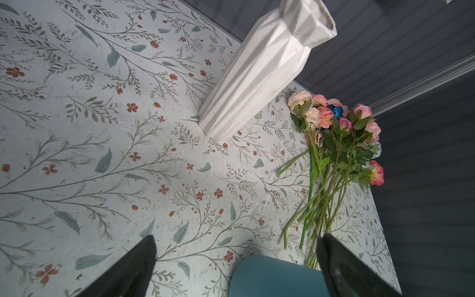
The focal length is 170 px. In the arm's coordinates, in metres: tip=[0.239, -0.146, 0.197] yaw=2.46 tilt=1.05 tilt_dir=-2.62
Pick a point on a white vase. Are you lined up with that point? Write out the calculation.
White vase: at (269, 59)
Spot straight below the gripper: (165, 243)
Gap right in the picture: about 0.043 m
Gap up in the picture: about 0.173 m
Picture right, in the arm's axes = (cos(yaw), sin(yaw)) = (cos(2.46), sin(2.46)) = (-0.777, 0.630)
Picture up, in the arm's axes = (-sin(yaw), cos(yaw)) = (-0.630, -0.777)
Move = gap right * picture right + gap up * picture up = 0.043 * (-0.777, 0.630) + 0.173 * (-0.630, -0.777) = (-0.142, -0.107) m
Target = tip + move = (0.239, -0.146) + (-0.142, -0.107) = (0.097, -0.253) m
Length of the move = sqrt((-0.142)^2 + (-0.107)^2) = 0.178 m
Lined up (within 0.02 m)? 0.178 >= 0.02, so no
